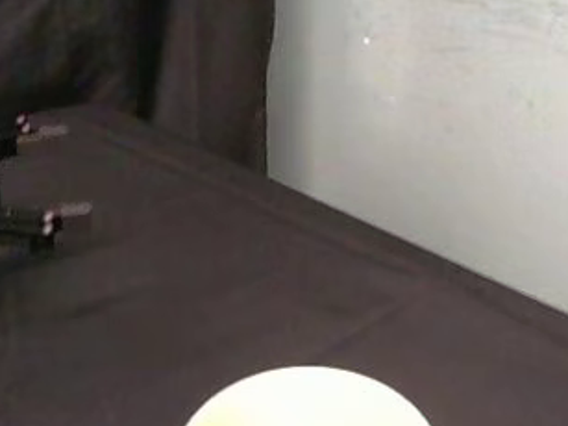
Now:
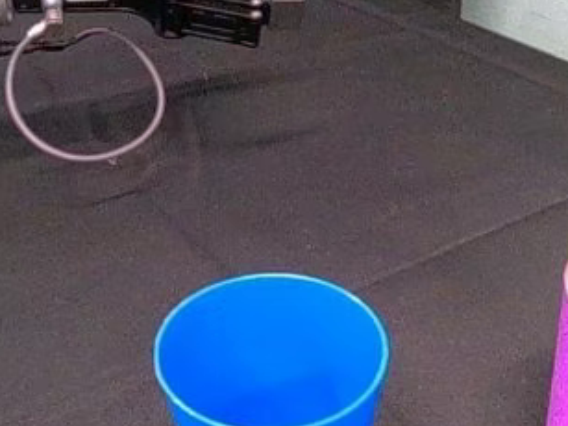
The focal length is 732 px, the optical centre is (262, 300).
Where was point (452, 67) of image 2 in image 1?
[244, 224]
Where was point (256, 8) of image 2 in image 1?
[48, 223]
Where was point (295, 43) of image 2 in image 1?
[109, 207]
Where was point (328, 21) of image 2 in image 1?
[140, 182]
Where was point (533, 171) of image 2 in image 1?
[303, 323]
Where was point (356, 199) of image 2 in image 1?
[154, 364]
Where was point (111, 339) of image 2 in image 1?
out of view
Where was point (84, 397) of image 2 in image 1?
out of view
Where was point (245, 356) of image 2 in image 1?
out of view
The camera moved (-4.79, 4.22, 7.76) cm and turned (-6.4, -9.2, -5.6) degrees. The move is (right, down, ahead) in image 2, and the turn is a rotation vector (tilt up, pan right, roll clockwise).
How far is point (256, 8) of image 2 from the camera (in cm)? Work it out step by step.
Match in image 1: (48, 223)
Lens distortion: small
Corrected for the turn = (48, 223) rotated by (6.4, 9.2, 5.6) degrees = (180, 128)
Shift in y = 128 − 8 = 120 px
Pixels from centre = 128 − 300 = -172 px
Depth = (focal length × move down − pixels from centre × move ahead) ÷ shift = (732 × 4.22 − (-172) × 7.76) ÷ 120 = (3089.04 − (-1334.72)) ÷ 120 = 4423.76 ÷ 120 = 36.9 cm
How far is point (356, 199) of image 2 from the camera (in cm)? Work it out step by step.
Match in image 1: (154, 364)
Lens distortion: small
Corrected for the turn = (154, 364) rotated by (6.4, 9.2, 5.6) degrees = (271, 277)
Shift in x = 271 − 356 = -85 px
Pixels from centre = 271 − 262 = 9 px
Depth = (focal length × move right − pixels from centre × move ahead) ÷ shift = (732 × (-4.79) − 9 × 7.76) ÷ (-85) = (-3506.28 − 69.84) ÷ (-85) = -3576.12 ÷ (-85) = 42.1 cm
